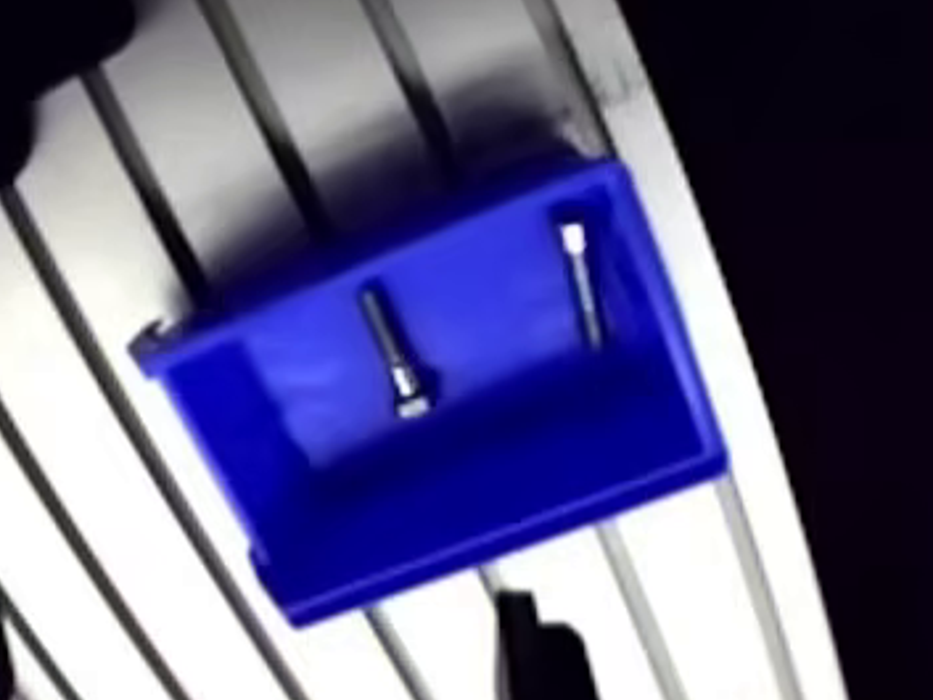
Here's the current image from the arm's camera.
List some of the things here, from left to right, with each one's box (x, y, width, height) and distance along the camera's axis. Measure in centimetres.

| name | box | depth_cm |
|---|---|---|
| blue plastic bin | [135, 161, 592, 465] | 35.4 |
| metal bolt | [359, 285, 72, 135] | 35.3 |
| metal bolt | [560, 222, 45, 129] | 32.7 |

